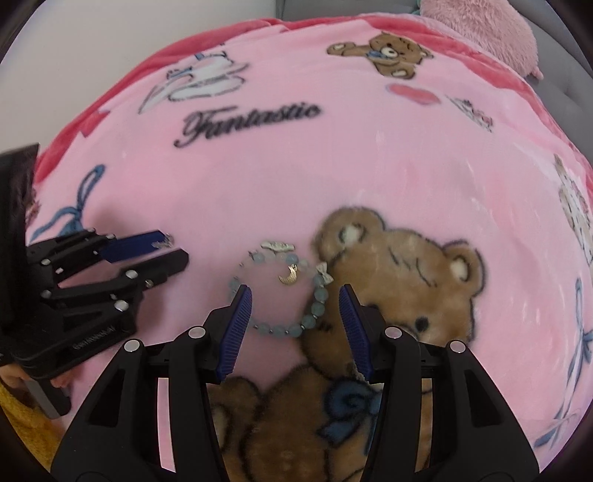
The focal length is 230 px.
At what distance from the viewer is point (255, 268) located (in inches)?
5.91

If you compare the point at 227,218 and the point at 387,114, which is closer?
the point at 227,218

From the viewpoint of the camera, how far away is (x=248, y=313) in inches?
4.36

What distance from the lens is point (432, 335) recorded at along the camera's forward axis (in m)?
0.115

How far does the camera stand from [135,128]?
0.792ft

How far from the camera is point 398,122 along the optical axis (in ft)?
0.693

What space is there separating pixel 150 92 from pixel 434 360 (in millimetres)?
502

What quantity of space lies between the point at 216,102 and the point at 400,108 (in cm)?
22.7

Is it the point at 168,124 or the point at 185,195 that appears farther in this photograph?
the point at 168,124

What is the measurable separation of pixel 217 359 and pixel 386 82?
36.7cm

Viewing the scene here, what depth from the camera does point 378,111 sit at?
221 millimetres

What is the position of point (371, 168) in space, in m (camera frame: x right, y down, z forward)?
(0.066, -0.057, 0.185)

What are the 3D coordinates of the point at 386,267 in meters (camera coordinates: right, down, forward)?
(0.061, 0.022, 0.142)

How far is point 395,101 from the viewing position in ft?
0.763

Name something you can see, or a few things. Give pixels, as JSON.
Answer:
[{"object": "pale blue bead bracelet", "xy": [281, 292]}]

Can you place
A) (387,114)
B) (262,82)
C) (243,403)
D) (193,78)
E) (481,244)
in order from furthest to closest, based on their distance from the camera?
(193,78) → (262,82) → (387,114) → (481,244) → (243,403)

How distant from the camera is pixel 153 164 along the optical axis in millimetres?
205

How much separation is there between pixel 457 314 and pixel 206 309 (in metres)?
0.170
